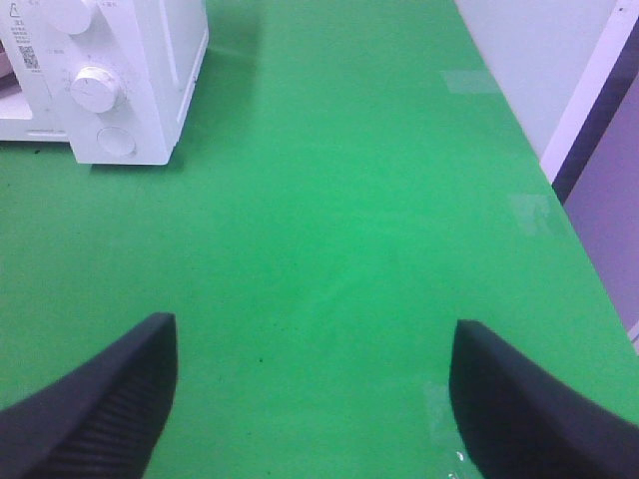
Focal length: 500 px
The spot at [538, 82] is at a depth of 57.6cm.
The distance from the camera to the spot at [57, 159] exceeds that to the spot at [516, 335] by 12.1cm.
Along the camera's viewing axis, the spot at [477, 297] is 44.0cm out.
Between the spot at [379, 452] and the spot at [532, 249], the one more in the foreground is the spot at [379, 452].
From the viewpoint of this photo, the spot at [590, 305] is 43.9cm away.
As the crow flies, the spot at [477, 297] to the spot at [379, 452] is 16.3cm.
